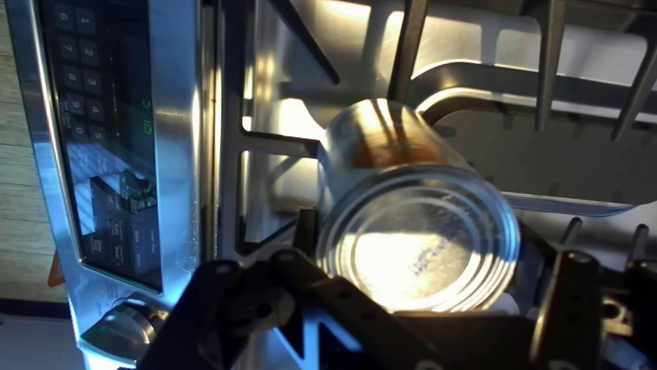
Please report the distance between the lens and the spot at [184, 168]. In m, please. It's 0.254 m away.
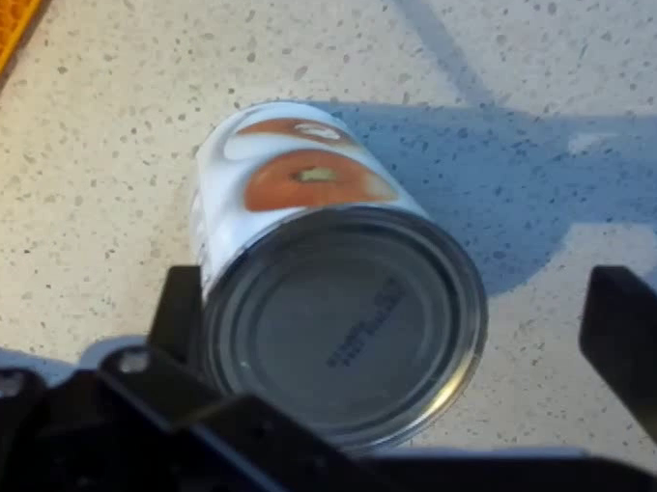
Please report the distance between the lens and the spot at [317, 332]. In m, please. It's 0.180 m away.
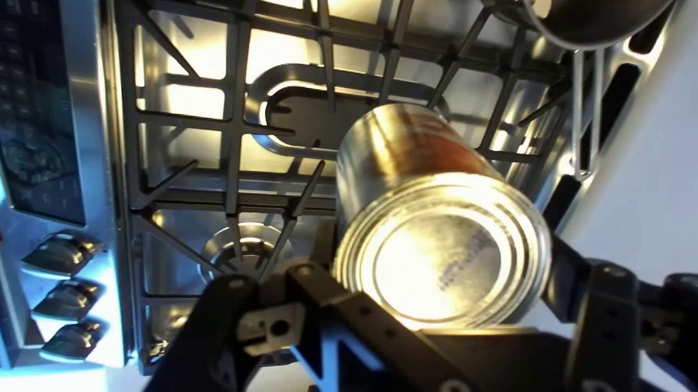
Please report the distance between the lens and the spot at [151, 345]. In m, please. It's 0.558 m away.
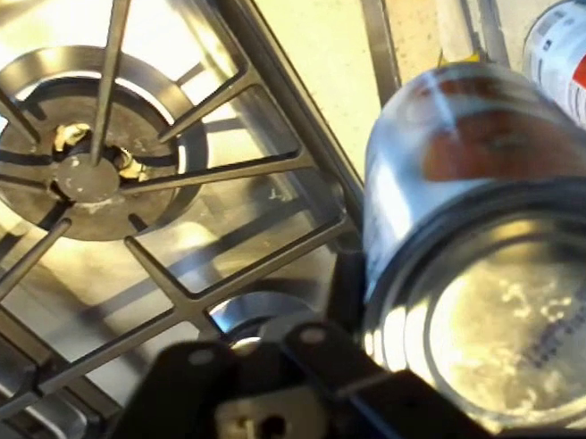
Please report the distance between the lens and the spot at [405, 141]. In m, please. It's 0.169 m away.
